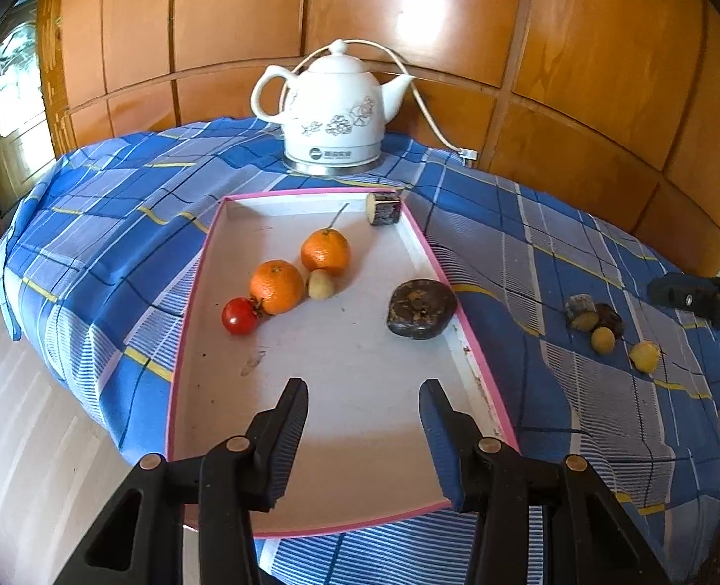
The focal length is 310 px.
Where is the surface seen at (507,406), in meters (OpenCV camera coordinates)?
(0.096, 0.073, 0.172)

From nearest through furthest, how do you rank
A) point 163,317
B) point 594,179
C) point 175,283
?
1. point 163,317
2. point 175,283
3. point 594,179

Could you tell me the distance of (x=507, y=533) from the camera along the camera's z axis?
0.137 ft

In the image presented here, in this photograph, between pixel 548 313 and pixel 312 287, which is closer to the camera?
pixel 312 287

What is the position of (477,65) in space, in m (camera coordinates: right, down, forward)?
(0.199, -0.393, 0.384)

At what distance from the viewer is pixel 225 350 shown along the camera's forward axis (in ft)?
0.639

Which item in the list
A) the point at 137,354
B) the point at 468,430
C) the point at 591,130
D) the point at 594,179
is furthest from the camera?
the point at 594,179

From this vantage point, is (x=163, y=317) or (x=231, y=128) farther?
(x=231, y=128)

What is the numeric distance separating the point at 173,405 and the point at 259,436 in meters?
0.096

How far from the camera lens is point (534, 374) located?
0.587 ft

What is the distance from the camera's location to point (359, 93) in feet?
1.096

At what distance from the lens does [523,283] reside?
0.284m

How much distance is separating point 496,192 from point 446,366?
1.138 ft

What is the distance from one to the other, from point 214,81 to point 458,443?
789 millimetres

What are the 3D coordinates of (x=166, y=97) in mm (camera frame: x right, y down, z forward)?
(-513, -527, 561)

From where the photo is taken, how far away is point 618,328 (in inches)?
9.05

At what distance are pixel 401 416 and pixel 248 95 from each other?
68.9cm

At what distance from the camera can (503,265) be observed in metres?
0.300

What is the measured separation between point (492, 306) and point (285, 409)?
185mm

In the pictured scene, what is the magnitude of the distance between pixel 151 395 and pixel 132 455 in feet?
0.159

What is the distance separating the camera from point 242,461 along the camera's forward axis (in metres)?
0.067

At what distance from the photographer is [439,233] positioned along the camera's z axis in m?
0.310

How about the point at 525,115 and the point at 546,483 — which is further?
the point at 525,115
